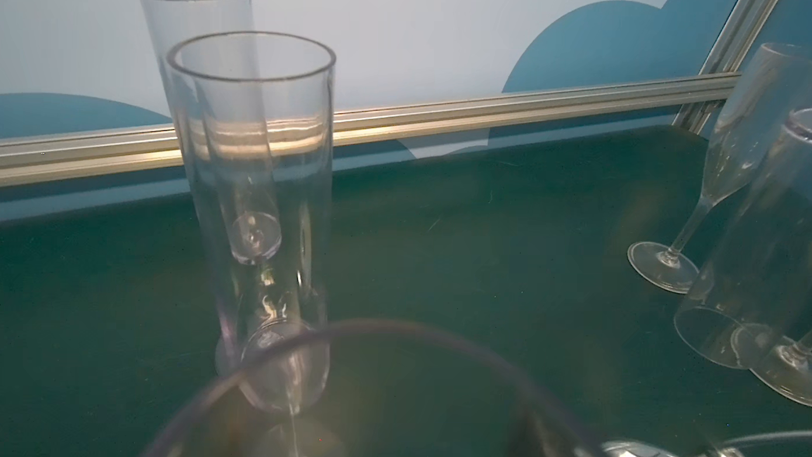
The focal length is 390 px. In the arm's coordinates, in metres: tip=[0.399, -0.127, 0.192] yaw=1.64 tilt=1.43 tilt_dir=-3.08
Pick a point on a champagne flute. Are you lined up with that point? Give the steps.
Champagne flute: pixel (793, 77)
Going straight down, the gripper lands: below the image
Offset right in the image ≈ 0.307 m
Offset up in the image ≈ 0.228 m
Image right, in the arm's axes = (cos(yaw), sin(yaw)) = (cos(1.64), sin(1.64)) = (-0.069, 0.998)
Image up, in the arm's axes = (-sin(yaw), cos(yaw)) = (-0.998, -0.069)
Move = offset right × image right + offset up × image up = 0.307 × (-0.069, 0.998) + 0.228 × (-0.998, -0.069) = (-0.249, 0.291) m
Goal = tip + move = (0.399, -0.127) + (-0.249, 0.291) = (0.150, 0.164) m
Distance to move = √((-0.249)² + 0.291²) = 0.383 m
Lined up (within 0.02 m)? 0.383 ≥ 0.02, so no
